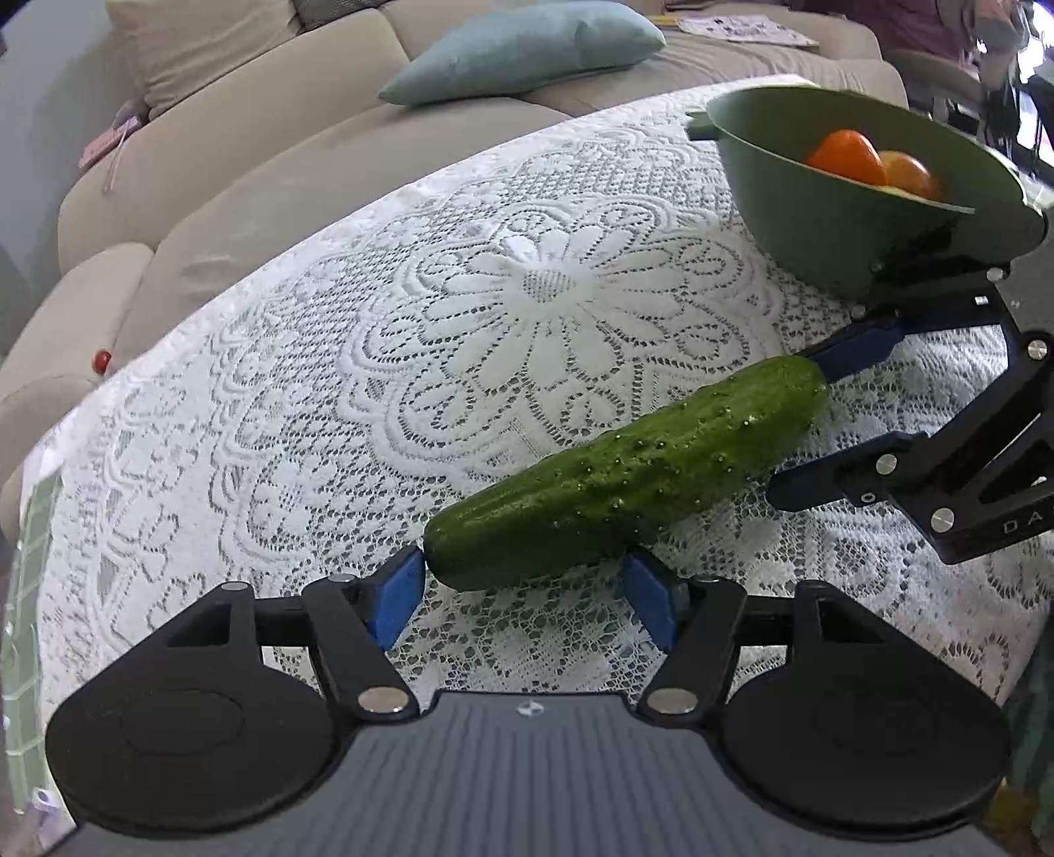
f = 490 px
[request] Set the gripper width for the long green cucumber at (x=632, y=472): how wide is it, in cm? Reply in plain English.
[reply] Measured across, the long green cucumber at (x=632, y=472) comes to 3.8 cm.
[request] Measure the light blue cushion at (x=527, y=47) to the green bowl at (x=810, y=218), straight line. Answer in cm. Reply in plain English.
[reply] The distance from the light blue cushion at (x=527, y=47) to the green bowl at (x=810, y=218) is 63.8 cm.
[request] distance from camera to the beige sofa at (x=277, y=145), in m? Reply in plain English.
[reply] Measured from the camera, the beige sofa at (x=277, y=145) is 0.855 m away.
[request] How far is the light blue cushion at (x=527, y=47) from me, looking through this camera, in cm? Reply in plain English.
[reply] The light blue cushion at (x=527, y=47) has a depth from the camera of 56.4 cm.
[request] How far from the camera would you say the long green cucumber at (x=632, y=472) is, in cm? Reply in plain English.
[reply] The camera sees the long green cucumber at (x=632, y=472) at a depth of 14.2 cm.
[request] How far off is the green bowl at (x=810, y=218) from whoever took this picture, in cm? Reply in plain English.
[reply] The camera sees the green bowl at (x=810, y=218) at a depth of 17.7 cm.
